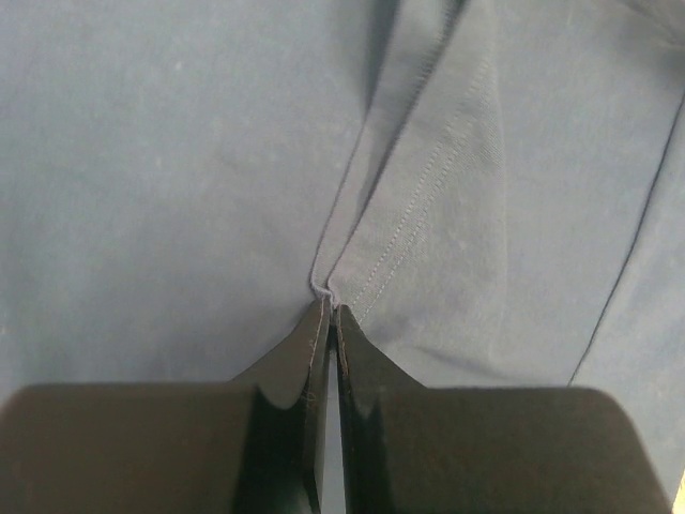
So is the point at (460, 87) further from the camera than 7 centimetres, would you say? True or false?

True.

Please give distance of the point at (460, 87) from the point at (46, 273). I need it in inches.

6.4 inches.

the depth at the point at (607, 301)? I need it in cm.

19.8 centimetres.

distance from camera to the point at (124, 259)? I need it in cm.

13.3 centimetres.

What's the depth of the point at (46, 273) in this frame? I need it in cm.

12.6 centimetres.

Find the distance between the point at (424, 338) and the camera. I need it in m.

0.164 metres.

